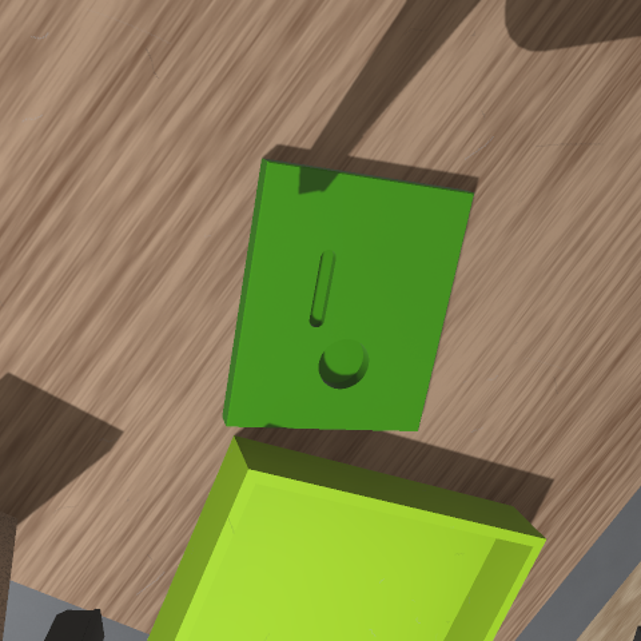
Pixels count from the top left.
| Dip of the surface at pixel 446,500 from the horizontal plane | 90° |
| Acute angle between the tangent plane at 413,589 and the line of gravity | 90° |
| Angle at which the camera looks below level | 64° |
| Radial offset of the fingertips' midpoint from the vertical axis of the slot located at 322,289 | 4 cm |
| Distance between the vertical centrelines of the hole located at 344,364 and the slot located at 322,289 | 3 cm |
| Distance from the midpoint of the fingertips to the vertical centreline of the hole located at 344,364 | 4 cm |
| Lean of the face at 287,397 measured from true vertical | 90° |
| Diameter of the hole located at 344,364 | 2 cm |
